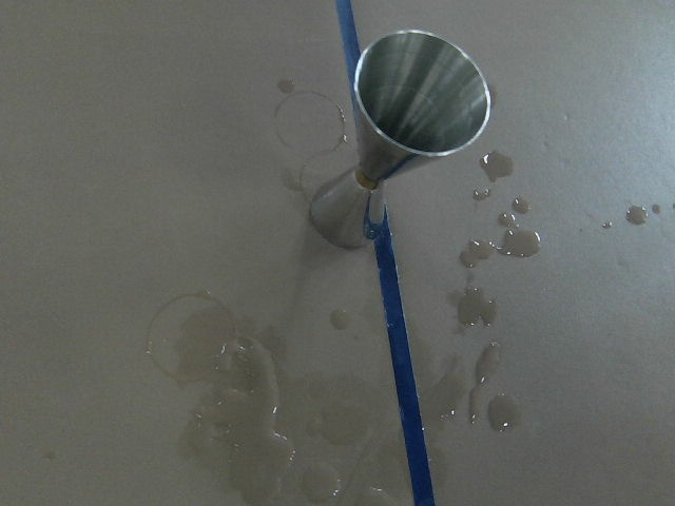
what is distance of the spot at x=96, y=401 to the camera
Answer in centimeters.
22.4 centimeters

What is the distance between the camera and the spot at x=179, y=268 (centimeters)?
24.8 centimeters

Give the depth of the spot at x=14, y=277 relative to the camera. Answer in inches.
9.1 inches

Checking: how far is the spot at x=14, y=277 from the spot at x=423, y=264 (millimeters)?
206 millimeters

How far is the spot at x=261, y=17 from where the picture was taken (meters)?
0.299 meters

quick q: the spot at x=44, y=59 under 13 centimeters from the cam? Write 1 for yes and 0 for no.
0

